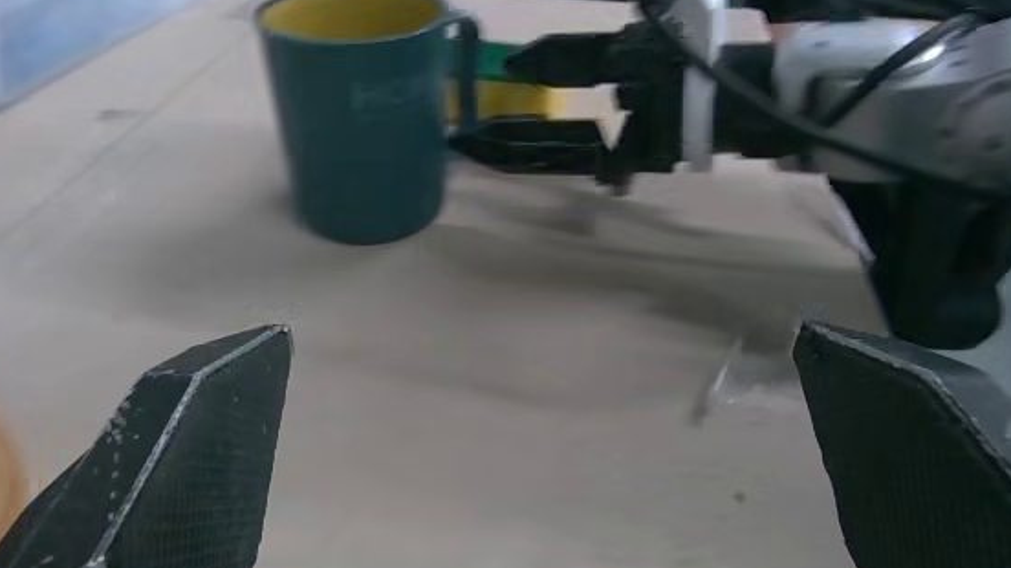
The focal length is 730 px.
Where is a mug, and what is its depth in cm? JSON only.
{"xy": [359, 110], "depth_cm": 29.3}
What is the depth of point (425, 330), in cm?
28.9
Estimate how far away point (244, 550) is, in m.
0.081
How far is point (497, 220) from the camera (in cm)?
35.0
